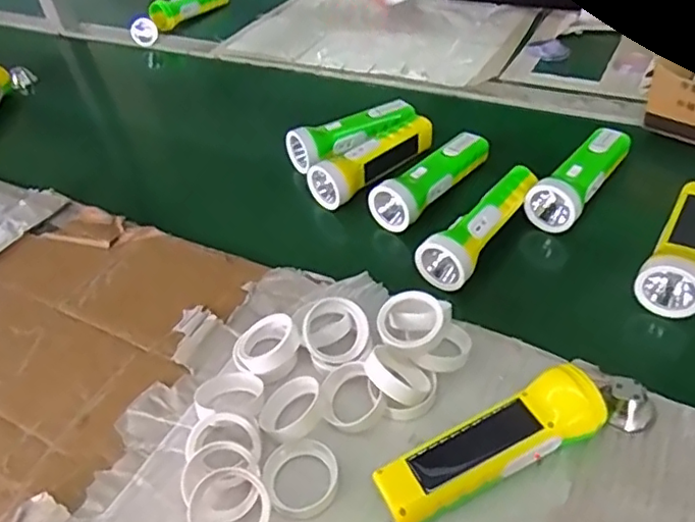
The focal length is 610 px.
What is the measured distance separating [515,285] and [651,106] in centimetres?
23.6

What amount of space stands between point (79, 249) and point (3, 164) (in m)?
0.30

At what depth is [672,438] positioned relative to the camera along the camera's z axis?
414 mm

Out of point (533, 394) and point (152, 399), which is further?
point (152, 399)

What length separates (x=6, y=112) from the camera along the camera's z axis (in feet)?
2.80

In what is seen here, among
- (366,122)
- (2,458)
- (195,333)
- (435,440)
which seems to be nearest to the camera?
(435,440)

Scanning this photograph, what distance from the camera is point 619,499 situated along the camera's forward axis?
0.39 m

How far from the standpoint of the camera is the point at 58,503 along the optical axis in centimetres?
43.1

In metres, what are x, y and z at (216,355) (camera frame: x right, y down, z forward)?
(-0.112, 0.080, 0.517)

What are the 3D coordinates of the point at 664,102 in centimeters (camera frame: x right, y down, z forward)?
(31.6, -15.8, 60.3)

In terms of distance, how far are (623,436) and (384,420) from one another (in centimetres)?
16.7

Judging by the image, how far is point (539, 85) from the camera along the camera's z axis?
28.98 inches

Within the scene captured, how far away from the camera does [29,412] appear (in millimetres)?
495

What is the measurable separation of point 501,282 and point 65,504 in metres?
0.42

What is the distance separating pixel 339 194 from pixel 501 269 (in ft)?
0.59

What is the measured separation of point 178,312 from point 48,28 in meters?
0.60

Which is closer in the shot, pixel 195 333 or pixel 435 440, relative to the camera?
pixel 435 440

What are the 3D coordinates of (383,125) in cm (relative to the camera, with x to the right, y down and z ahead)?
(4.1, -15.3, 68.6)

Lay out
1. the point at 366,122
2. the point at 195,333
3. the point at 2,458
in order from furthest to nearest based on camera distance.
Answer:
the point at 366,122 → the point at 195,333 → the point at 2,458

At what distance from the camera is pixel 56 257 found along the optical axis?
2.053 feet

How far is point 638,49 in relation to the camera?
74.4 cm

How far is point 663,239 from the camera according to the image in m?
0.51

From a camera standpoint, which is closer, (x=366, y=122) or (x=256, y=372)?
(x=256, y=372)
